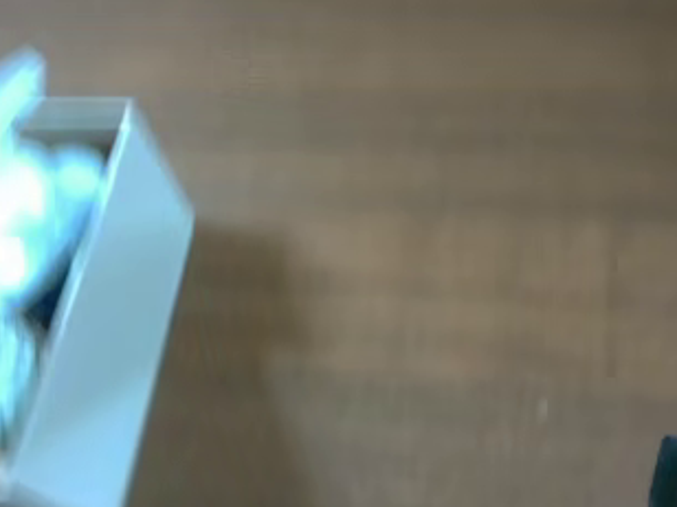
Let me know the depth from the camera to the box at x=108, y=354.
0.340 metres
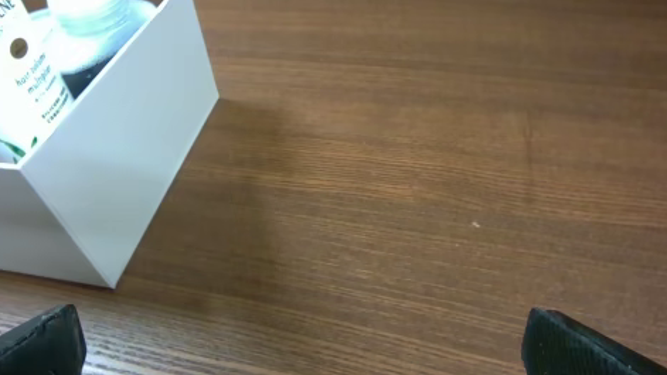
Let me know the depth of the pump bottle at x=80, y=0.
0.242 metres
